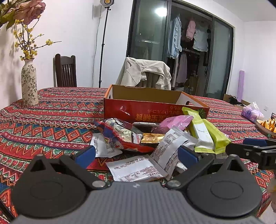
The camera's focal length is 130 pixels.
- Which has the larger depth value, the spot at (207, 54) or the red packet seen at (120, 136)?
- the spot at (207, 54)
- distance camera the open red cardboard box seen at (151, 112)
- 35.0 cm
- Where along the depth axis is the spot at (202, 70), counting from the camera?
- 351.6 cm
- How far into the scene is the floral vase seen at (29, 82), counting from the camera?
- 35.3 cm
- Give the depth of the spot at (244, 132) relative to the camera.
- 38.0 cm
- Please tell me the depth of the spot at (114, 86) as seen from the camera.
- 53.1 cm
- Are the camera and the spot at (196, 84) separated by more than 160 cm?
- yes
